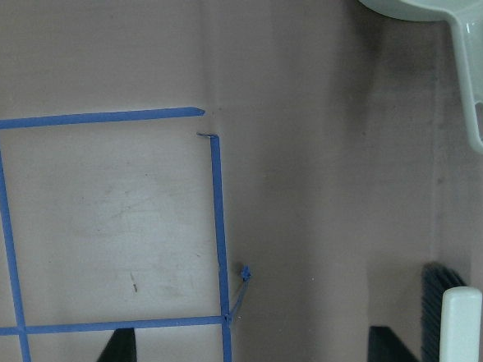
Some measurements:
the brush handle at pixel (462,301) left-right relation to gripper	right
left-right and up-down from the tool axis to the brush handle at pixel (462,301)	right by 22 centimeters, then down by 7 centimeters
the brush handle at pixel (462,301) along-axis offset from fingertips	21 centimeters
